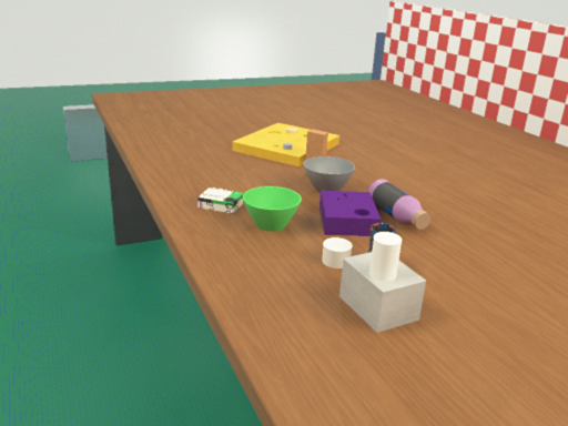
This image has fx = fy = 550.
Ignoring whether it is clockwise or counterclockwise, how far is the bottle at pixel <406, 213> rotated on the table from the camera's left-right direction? 66°
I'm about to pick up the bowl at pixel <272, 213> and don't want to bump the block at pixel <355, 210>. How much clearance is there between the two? 1.7 inches
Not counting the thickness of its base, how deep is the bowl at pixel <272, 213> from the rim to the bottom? 1.8 inches
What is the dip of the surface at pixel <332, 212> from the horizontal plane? 2°
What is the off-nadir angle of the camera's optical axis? 65°
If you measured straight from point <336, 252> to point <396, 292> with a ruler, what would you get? 6.2 inches
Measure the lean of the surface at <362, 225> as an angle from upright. 0°
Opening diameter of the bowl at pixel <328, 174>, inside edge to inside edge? 3.9 inches
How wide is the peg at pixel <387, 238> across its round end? 1.3 inches
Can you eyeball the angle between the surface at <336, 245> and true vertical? 88°
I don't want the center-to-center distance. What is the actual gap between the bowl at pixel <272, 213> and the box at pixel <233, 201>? 1.5 inches
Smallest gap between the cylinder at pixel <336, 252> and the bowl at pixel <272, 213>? 3.4 inches
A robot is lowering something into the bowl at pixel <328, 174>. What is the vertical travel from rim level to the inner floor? 2.1 inches
